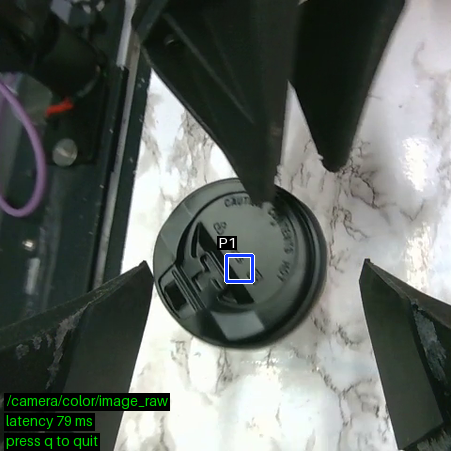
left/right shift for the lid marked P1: 8 mm to the left
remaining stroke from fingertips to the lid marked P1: 18 mm
